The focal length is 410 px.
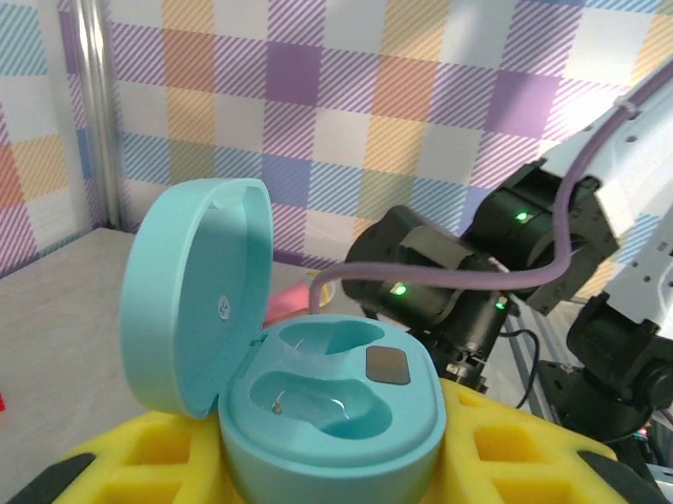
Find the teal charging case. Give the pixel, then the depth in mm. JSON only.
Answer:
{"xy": [317, 404], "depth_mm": 73}

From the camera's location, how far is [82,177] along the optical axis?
731 mm

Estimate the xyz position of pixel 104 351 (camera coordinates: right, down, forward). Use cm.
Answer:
(-25.8, 11.2, 46.8)

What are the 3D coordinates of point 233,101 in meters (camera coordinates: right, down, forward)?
(-0.161, -0.255, 0.688)

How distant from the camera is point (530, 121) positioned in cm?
62.0

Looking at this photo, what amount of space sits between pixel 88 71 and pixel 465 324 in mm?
720

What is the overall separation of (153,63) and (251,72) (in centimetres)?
17.3

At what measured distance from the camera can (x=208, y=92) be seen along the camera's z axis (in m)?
0.690

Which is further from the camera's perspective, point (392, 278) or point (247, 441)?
point (392, 278)

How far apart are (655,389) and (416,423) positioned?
0.397 m

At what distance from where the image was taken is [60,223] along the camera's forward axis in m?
0.697

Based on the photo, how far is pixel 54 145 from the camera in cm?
65.7

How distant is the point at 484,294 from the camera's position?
28.7 cm

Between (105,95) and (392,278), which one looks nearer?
(392,278)

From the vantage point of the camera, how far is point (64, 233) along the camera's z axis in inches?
27.86

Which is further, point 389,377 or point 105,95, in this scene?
point 105,95

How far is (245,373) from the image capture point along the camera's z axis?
7.5 cm

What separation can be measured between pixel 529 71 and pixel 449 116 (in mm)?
124
